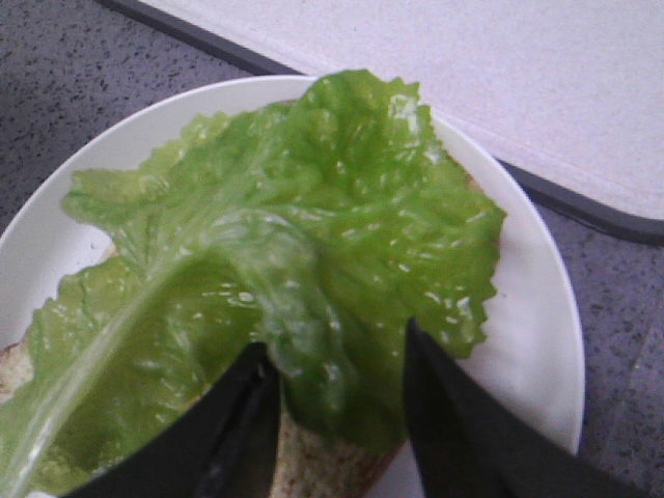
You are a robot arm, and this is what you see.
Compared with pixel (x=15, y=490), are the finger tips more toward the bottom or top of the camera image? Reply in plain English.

The finger tips are closer to the top edge than pixel (x=15, y=490).

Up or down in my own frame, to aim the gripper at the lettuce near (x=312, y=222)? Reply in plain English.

In the tool frame, the vertical direction toward the lettuce near (x=312, y=222) is up.

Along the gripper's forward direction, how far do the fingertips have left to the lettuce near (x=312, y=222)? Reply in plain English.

The axial distance from the jaws to the lettuce near (x=312, y=222) is 2.0 cm.

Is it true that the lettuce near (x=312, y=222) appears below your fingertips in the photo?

Nope.

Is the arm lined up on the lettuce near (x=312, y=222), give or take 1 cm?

nope

